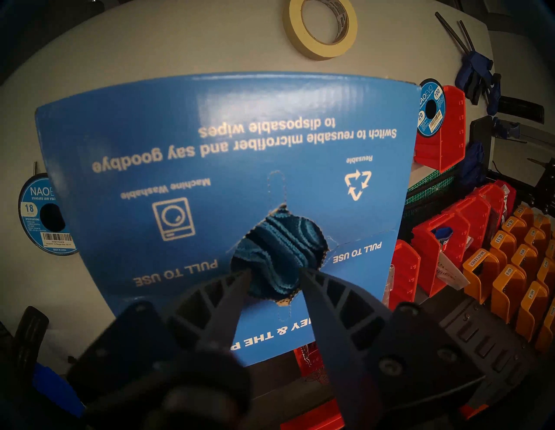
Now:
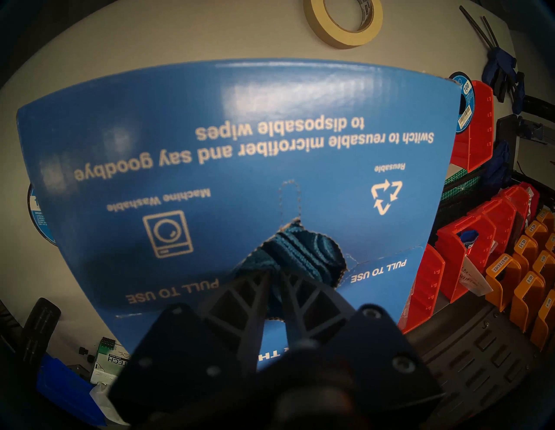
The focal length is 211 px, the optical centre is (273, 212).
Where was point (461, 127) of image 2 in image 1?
[432, 130]
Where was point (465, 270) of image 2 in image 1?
[441, 265]
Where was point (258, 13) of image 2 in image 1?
[239, 26]
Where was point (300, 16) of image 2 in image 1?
[278, 29]
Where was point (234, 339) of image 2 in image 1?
moved
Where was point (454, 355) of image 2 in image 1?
hidden
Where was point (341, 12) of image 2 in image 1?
[318, 25]
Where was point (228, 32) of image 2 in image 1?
[211, 44]
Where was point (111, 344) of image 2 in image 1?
hidden
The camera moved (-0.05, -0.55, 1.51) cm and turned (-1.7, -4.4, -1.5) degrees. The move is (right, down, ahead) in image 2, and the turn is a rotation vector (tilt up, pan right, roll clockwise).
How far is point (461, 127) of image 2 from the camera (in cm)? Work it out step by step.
In image 1: (432, 130)
Lens distortion: too large to triangulate
Estimated depth ≈ 28.5 cm
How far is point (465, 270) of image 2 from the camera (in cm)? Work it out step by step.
In image 1: (441, 265)
Lens distortion: too large to triangulate
Estimated depth ≈ 33.5 cm
